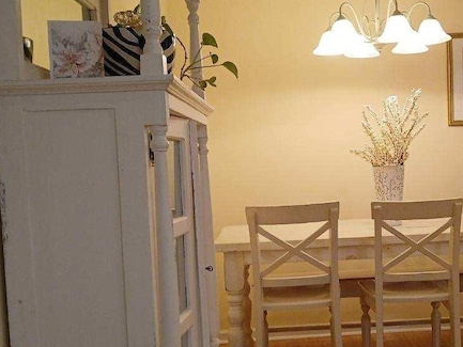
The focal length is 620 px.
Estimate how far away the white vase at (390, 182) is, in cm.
319.9
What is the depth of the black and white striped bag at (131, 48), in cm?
142.7
